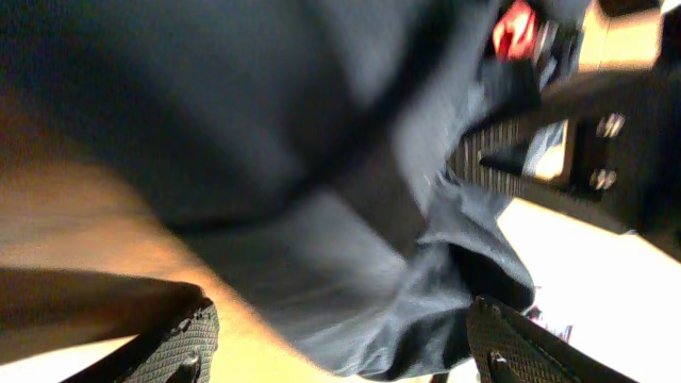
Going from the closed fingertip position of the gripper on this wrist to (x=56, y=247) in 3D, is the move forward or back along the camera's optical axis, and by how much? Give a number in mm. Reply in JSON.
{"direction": "back", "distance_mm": 29}

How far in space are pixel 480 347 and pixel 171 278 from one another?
86mm

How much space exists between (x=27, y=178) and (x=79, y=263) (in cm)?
2.0

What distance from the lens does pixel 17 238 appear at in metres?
0.061

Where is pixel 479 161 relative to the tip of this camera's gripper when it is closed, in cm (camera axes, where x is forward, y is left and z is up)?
(5.9, -6.2, 4.7)

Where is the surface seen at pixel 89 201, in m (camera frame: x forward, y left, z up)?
(0.069, 0.051, -0.002)

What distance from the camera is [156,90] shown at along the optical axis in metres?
0.072

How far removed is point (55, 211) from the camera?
6.5cm

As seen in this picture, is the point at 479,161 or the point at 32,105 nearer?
the point at 32,105

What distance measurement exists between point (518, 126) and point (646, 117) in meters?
0.042

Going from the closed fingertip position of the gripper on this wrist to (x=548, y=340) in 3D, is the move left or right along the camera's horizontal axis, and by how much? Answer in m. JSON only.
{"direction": "right", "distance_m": 0.043}

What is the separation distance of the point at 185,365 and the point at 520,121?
14.5 cm

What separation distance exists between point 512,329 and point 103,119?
9.7cm

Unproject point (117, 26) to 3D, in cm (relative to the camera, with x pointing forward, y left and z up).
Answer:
(6.4, 4.2, 3.1)

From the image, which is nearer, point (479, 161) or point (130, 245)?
point (130, 245)

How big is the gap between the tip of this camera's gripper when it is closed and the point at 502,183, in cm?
9.8

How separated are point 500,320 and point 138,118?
94 mm

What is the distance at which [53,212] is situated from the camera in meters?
0.065

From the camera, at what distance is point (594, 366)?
6.1 cm

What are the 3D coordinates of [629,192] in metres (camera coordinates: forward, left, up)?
(0.133, -0.112, 0.000)

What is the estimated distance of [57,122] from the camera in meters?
0.062

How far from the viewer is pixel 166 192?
0.265 ft

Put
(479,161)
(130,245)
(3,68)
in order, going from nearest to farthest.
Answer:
(3,68), (130,245), (479,161)

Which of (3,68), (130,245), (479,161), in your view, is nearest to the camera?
(3,68)

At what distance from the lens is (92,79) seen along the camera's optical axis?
63 mm

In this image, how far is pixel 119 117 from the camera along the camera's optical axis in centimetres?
6.9

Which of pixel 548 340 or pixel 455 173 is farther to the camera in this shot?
pixel 455 173
